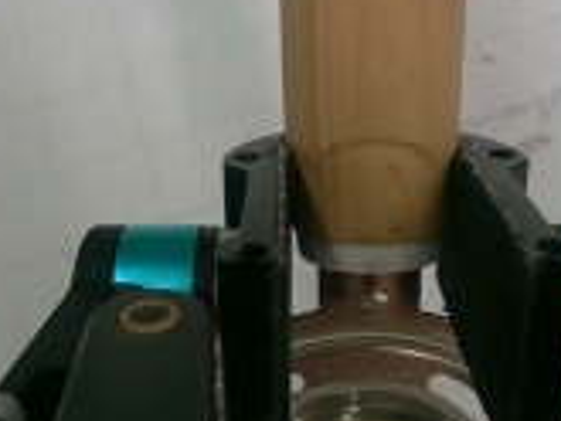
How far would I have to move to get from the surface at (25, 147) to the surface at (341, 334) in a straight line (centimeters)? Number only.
11.7

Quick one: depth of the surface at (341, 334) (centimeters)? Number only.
9.6

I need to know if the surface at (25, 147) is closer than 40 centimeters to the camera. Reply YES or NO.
YES

